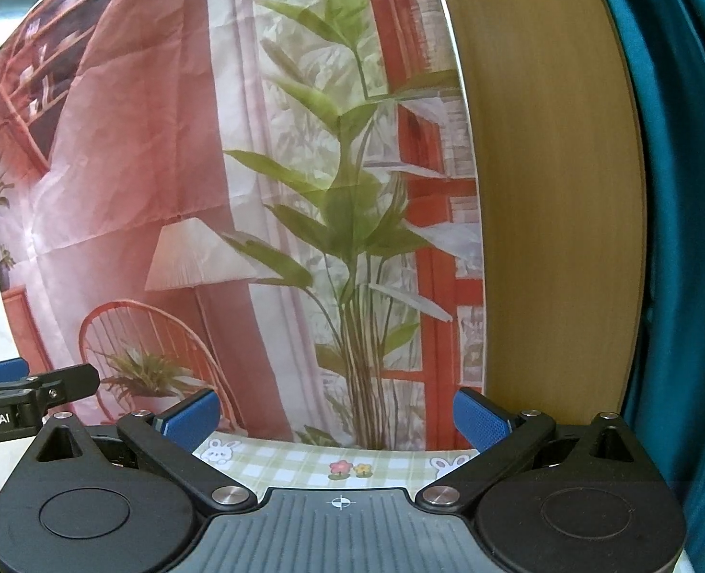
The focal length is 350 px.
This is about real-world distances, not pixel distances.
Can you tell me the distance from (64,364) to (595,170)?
1.285m

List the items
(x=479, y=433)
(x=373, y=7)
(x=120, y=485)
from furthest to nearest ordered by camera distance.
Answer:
(x=373, y=7)
(x=479, y=433)
(x=120, y=485)

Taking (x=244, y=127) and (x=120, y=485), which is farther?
(x=244, y=127)

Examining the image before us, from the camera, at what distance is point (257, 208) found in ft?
1.855

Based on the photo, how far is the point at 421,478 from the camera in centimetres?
55.2

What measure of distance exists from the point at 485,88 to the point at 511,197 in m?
0.183

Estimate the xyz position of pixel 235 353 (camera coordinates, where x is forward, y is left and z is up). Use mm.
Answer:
(672, 230, -131)

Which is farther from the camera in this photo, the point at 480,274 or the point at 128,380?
the point at 128,380

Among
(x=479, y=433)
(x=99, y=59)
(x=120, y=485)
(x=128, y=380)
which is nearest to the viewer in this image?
(x=120, y=485)

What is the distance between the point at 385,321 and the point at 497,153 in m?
0.336

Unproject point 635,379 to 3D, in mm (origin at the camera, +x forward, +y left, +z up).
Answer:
(524, -557, -172)

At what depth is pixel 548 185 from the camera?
20.23 inches

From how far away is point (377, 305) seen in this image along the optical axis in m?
0.594

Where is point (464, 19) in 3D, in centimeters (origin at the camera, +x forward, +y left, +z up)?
(44.3, -18.5, 43.4)

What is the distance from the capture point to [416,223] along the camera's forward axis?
54.4 cm

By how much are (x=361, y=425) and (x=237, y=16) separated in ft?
2.657

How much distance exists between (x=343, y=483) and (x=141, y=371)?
0.528 meters

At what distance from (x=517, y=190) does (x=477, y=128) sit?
120 millimetres

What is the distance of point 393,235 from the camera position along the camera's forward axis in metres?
0.554

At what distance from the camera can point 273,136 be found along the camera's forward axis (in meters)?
0.528

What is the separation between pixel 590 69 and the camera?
17.02 inches

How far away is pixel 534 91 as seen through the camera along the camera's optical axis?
18.47 inches

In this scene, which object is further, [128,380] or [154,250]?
[128,380]
